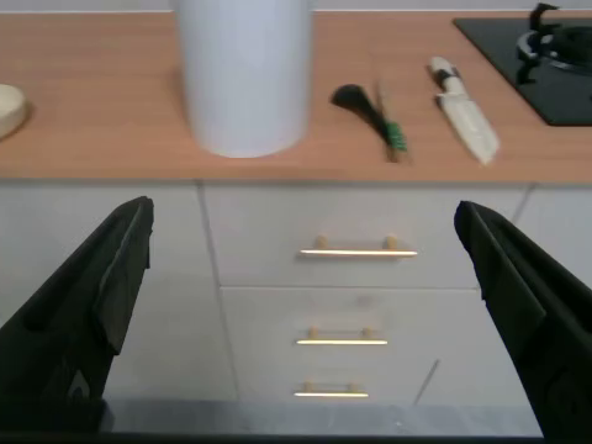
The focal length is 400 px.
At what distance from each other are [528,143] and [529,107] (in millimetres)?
79

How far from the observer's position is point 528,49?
0.585m

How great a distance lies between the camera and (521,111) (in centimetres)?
47.4

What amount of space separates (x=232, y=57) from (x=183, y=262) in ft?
0.868

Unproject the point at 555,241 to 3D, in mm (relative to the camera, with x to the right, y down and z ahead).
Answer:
(296, 22, 475)

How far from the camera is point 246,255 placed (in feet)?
1.599

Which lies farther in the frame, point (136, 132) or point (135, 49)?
point (135, 49)

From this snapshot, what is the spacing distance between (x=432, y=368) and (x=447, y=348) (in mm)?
69

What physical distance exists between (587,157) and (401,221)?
0.618ft

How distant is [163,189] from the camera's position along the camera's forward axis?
414 millimetres

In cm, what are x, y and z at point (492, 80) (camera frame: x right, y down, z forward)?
(25.0, -18.1, 52.8)

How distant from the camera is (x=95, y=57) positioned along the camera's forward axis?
0.568 m

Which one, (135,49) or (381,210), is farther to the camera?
(135,49)

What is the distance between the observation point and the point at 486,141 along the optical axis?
413 mm

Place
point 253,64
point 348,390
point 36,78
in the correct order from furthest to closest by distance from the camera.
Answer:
point 348,390 > point 36,78 > point 253,64

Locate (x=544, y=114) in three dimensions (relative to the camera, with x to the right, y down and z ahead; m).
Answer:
(0.275, -0.120, 0.460)

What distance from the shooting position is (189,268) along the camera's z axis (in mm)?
503

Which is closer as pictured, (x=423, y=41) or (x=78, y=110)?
(x=78, y=110)

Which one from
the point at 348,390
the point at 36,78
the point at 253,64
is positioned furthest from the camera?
the point at 348,390

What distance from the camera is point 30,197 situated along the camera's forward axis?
0.424m

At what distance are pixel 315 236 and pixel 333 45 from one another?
1.065 feet

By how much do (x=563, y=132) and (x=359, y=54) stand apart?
0.280 meters

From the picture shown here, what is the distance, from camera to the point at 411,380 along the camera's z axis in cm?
71.5
